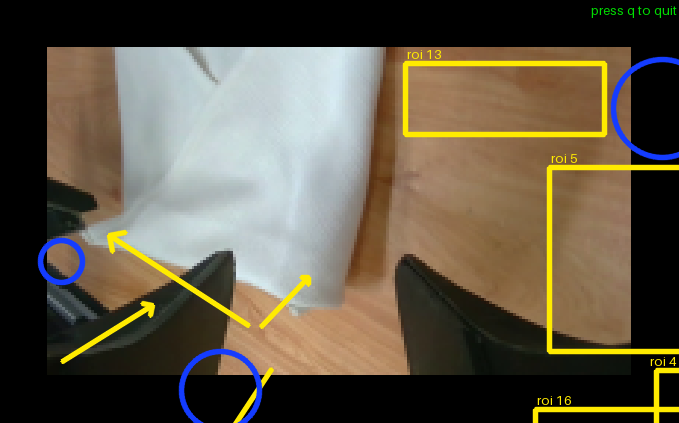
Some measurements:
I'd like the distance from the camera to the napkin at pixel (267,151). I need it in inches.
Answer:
10.0 inches
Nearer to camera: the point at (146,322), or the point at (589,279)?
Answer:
the point at (146,322)
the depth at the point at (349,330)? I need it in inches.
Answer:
9.5 inches
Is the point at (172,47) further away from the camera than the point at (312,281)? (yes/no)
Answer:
yes
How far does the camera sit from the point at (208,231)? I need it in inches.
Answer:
10.8 inches
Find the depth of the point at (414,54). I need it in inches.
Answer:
8.0 inches
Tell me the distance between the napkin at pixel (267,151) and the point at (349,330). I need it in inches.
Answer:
4.8 inches
